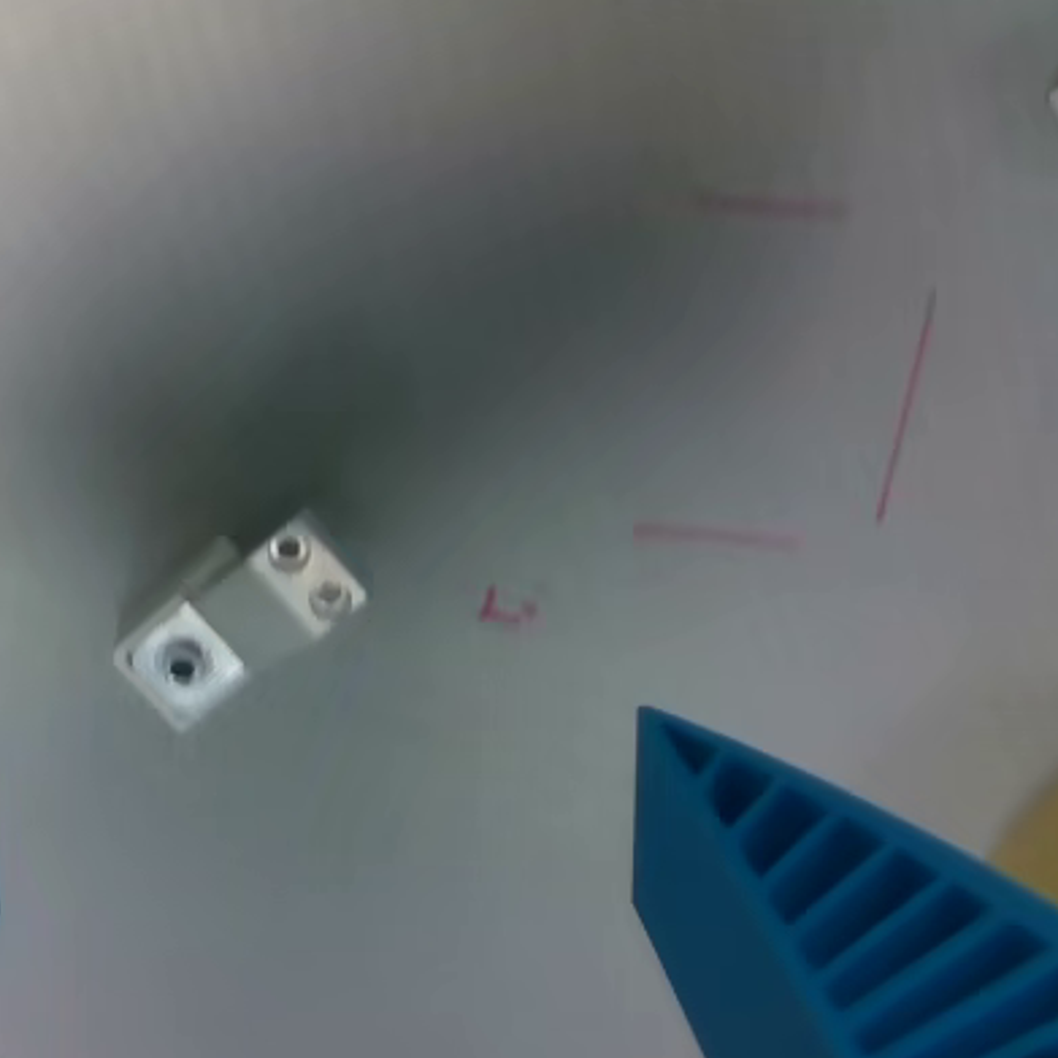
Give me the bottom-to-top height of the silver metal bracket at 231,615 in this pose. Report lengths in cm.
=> Around 3.1 cm.
